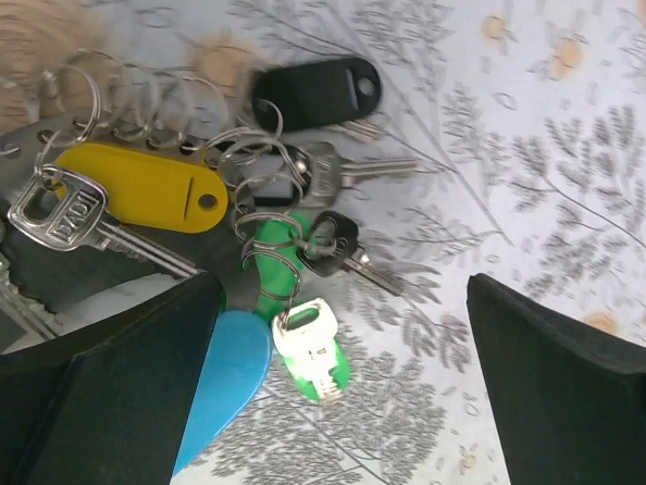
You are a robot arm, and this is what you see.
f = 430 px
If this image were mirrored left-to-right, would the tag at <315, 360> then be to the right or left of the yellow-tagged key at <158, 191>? Left.
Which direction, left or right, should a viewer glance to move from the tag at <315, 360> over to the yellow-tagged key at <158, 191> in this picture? Left.
